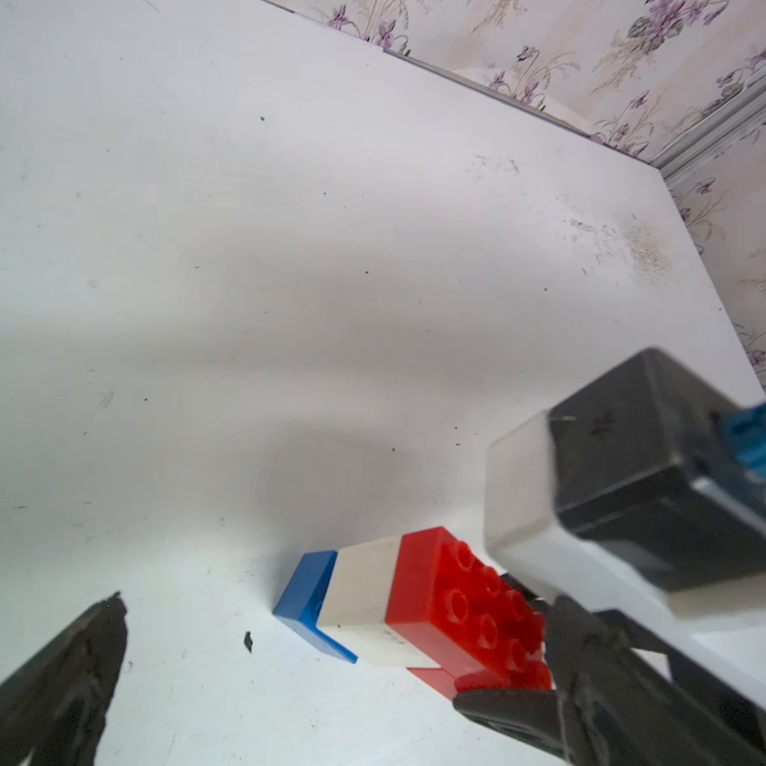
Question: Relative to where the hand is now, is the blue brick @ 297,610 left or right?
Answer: Easy: left.

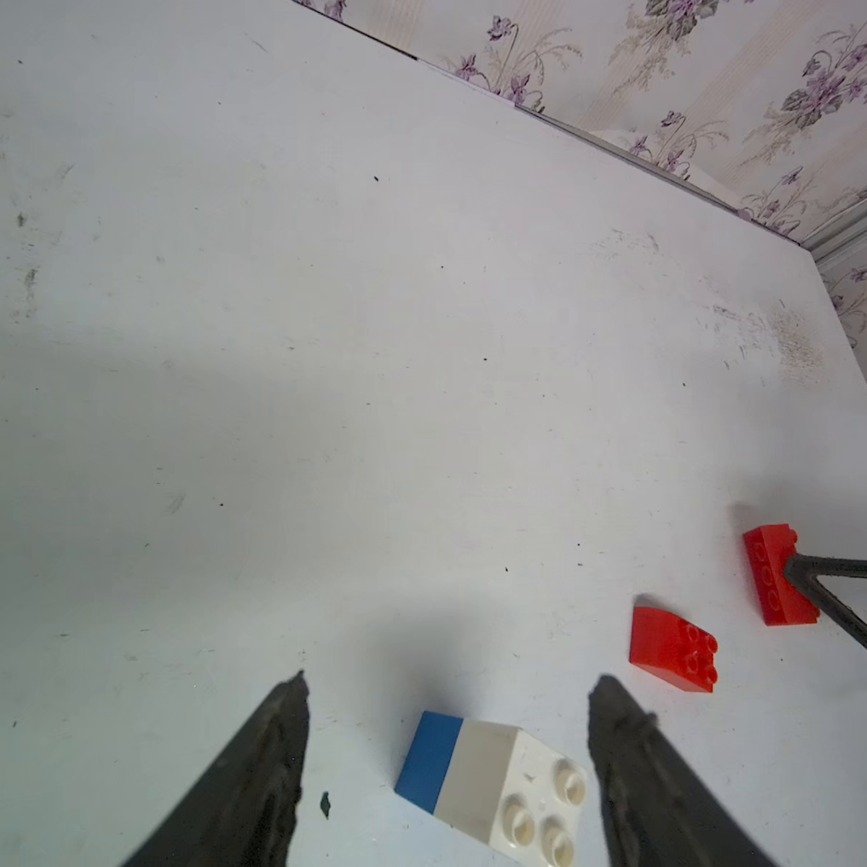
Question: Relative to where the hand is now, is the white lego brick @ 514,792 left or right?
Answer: Easy: right.

